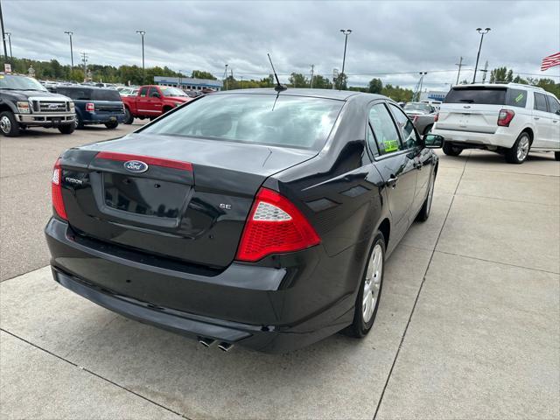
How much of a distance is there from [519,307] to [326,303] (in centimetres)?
208

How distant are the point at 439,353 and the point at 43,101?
43.3 feet

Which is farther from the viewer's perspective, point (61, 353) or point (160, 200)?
point (61, 353)

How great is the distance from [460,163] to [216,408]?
10.7 meters

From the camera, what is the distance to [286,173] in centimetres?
203

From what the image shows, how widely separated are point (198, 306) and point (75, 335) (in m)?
1.25

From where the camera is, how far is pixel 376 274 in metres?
2.99

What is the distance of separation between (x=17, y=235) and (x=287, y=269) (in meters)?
3.64

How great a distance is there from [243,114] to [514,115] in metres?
9.38

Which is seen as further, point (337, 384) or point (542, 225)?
point (542, 225)

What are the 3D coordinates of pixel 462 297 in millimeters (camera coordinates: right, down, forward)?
(1506, 726, 3559)

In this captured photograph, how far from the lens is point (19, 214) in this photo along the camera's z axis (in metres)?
5.07

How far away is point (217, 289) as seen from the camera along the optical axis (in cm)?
197

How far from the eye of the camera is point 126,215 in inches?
85.8

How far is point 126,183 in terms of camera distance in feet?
7.07

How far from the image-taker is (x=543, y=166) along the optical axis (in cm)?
1147

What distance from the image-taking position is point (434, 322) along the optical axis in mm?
3143

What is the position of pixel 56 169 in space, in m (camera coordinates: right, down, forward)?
(-1.29, -0.23, 2.49)

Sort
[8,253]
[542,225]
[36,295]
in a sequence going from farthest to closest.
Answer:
[542,225] > [8,253] > [36,295]

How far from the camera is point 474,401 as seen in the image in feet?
7.66

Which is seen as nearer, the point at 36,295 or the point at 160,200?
the point at 160,200

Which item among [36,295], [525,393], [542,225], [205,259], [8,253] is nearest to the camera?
[205,259]

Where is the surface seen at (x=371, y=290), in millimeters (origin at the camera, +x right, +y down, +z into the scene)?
(612, 542, 2885)
